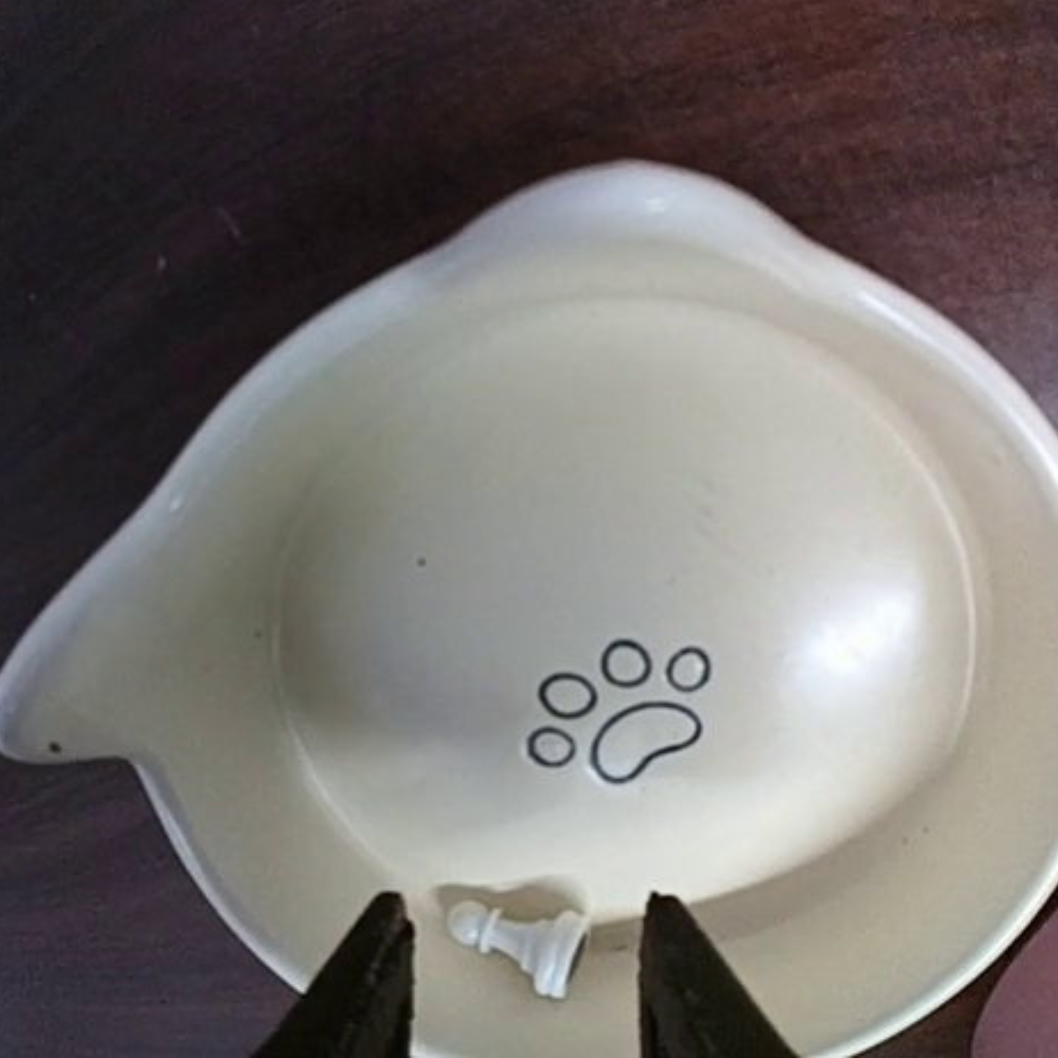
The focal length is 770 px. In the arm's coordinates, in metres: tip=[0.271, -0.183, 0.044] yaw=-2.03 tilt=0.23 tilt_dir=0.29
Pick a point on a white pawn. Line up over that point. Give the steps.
White pawn: pixel (541, 944)
Spot straight below the gripper: (554, 818)
Gap right in the picture ~ -0.001 m
Gap up in the picture ~ -0.024 m
Picture right, in the arm's axes = (cos(yaw), sin(yaw)) = (cos(-2.03), sin(-2.03)) = (-0.443, -0.896)
Picture up, in the arm's axes = (-sin(yaw), cos(yaw)) = (0.896, -0.443)
Move = gap right * picture right + gap up * picture up = -0.001 * (-0.443, -0.896) + (-0.024) * (0.896, -0.443) = (-0.021, 0.012) m
Target = tip + move = (0.271, -0.183) + (-0.021, 0.012) = (0.250, -0.171) m
Length of the move = sqrt((-0.021)**2 + 0.012**2) = 0.024 m
Lined up to begin with (within 0.02 m)? 0.024 >= 0.02, so no
